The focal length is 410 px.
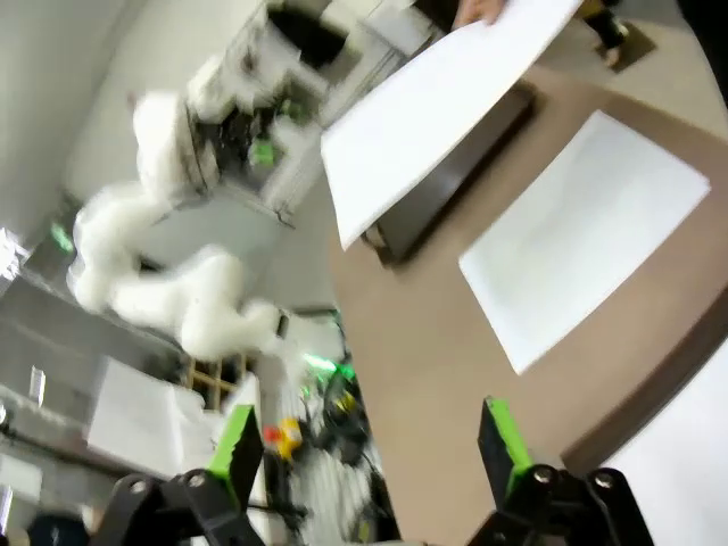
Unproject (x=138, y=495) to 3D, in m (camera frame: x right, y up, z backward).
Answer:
(-0.055, -0.050, -0.079)

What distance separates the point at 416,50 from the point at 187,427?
4.08 metres

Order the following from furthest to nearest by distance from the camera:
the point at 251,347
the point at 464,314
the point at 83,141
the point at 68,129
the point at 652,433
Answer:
the point at 83,141
the point at 68,129
the point at 251,347
the point at 464,314
the point at 652,433

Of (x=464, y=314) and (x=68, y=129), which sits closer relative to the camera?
(x=464, y=314)

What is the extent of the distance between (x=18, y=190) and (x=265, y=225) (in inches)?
113.07

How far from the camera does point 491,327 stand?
1.605ft

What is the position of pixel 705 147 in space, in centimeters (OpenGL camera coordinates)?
(36.5, 15.0, -31.5)

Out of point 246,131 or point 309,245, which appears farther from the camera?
point 309,245

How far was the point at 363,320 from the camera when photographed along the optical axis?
738 mm

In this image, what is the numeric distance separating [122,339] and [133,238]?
11.752ft

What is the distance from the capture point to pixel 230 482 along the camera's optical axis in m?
0.10

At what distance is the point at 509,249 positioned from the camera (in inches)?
20.30

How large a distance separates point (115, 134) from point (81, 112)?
1.743 ft

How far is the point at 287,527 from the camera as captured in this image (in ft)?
2.59

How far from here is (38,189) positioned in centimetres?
315.9

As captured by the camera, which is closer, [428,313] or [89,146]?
[428,313]

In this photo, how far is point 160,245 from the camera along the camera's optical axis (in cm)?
454.1

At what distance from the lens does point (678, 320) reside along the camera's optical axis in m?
0.30

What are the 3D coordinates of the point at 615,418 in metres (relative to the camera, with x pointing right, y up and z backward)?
(0.210, -0.111, -0.291)

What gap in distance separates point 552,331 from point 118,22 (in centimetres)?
435.6

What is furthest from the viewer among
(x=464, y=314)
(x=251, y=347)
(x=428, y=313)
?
(x=251, y=347)

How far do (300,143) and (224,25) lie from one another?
1598 mm

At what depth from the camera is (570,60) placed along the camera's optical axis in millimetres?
1812
